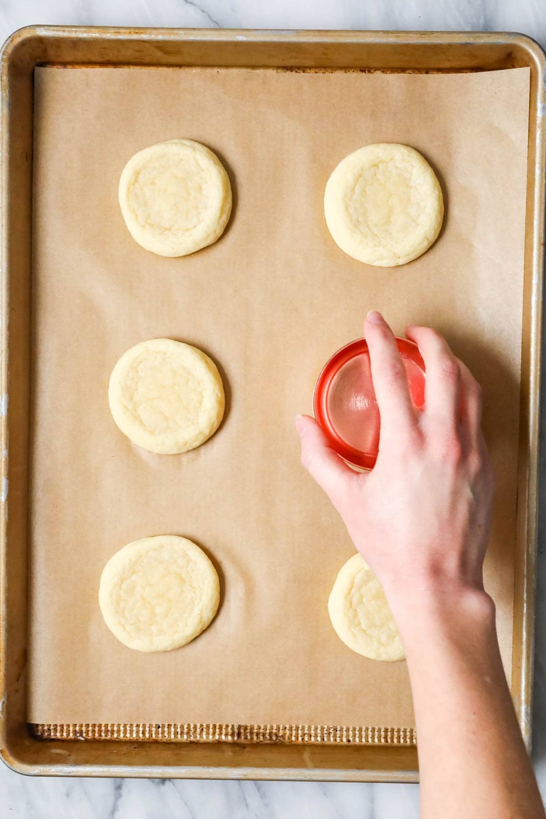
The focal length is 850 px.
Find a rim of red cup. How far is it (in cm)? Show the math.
Position in the image: (324, 390)
Edges: (332, 447), (365, 339)
Size in the image = sqrt((365 - 332)**2 + (447 - 339)**2) = 113 px
True size ~ 6.4 cm
Distance = focal length * true size / size in the image = 850 * 6.4 / 113 = 48.1 cm
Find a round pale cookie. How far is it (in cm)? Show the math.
Position in the image: (383, 204)
Edges: (380, 143), (388, 265)
Size in the image = sqrt((388 - 380)**2 + (265 - 143)**2) = 122 px
True size ~ 7.4 cm
Distance = focal length * true size / size in the image = 850 * 7.4 / 122 = 51.6 cm
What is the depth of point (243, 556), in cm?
51.9
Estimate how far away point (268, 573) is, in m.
0.517
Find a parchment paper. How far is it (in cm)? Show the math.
Position in the image: (260, 368)
Edges: (156, 721), (328, 73)
Size in the image = sqrt((328 - 156)**2 + (721 - 73)**2) = 670 px
True size ~ 40.9 cm
Distance = focal length * true size / size in the image = 850 * 40.9 / 670 = 51.9 cm
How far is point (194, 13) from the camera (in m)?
0.527
